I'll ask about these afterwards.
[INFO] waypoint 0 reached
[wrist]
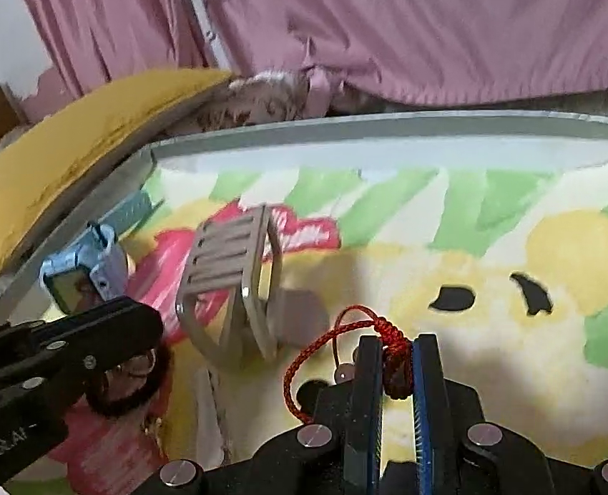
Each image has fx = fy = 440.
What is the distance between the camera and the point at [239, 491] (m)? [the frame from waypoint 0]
0.071
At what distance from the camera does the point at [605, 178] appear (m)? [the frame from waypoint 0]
0.178
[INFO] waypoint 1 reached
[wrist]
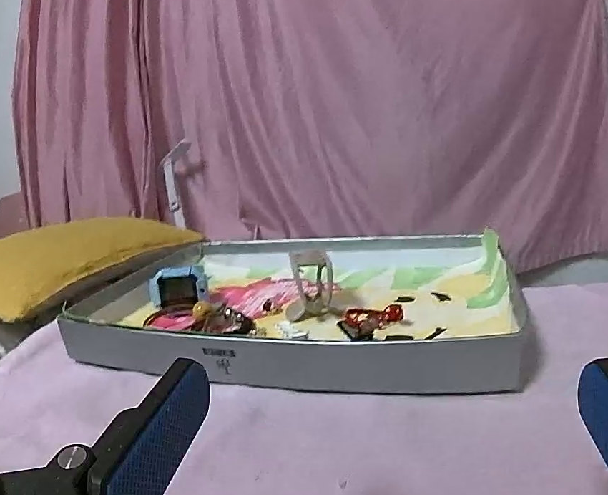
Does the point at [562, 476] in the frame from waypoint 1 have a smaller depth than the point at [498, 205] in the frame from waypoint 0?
yes
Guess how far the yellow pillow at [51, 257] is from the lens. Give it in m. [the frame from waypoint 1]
0.700
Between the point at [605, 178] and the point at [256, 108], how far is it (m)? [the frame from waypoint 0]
0.808
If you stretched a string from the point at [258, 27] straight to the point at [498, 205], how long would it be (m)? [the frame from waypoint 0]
1.270
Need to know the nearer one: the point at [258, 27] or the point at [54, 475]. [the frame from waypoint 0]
point at [54, 475]
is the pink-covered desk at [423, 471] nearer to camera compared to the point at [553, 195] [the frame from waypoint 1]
yes
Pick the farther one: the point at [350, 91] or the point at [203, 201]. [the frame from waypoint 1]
point at [203, 201]
